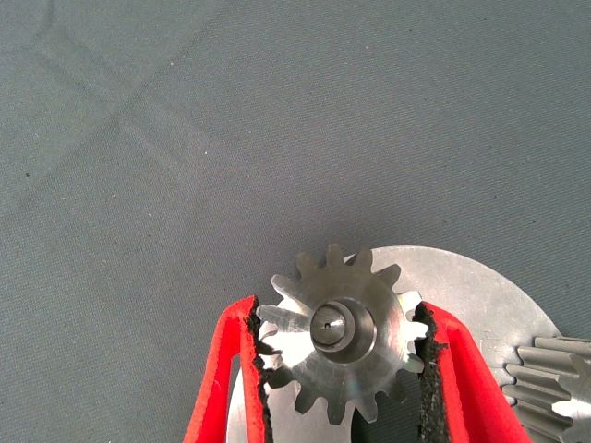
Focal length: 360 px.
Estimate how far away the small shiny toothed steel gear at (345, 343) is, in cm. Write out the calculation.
True size ≈ 3.8 cm
Endpoints: (330, 246), (356, 408)
Apparent size = √((356 − 330)² + (408 − 246)²) = 164 px
Depth = focal length × true size ÷ apparent size = 360 × 3.8 ÷ 164 = 8.3 cm
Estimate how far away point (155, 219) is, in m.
0.14
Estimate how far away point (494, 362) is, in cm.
12.4
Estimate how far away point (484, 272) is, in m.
0.13
